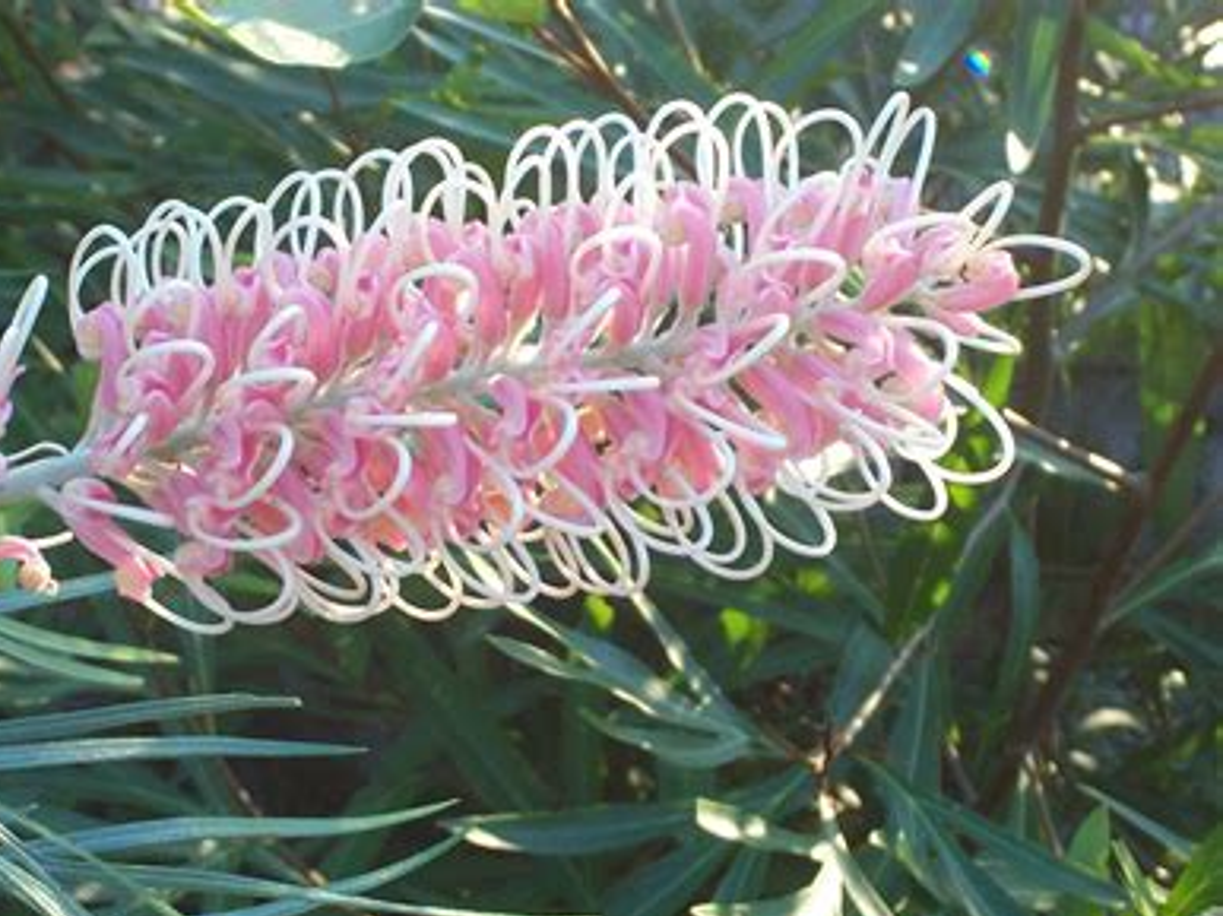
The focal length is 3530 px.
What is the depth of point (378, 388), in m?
0.419
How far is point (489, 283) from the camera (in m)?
0.423
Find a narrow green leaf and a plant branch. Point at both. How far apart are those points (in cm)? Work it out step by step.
Narrow green leaf: at (575, 828), depth ≈ 57.8 cm
Plant branch: at (872, 698), depth ≈ 60.1 cm
Offset in the image plane ≈ 5.5 cm
Depth offset = 60.1 - 57.8 = 2.3 cm
Distance = √(offset in the image plane² + depth offset²) = √(5.5² + 2.3²) = 6.0 cm
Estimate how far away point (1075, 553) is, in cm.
72.2
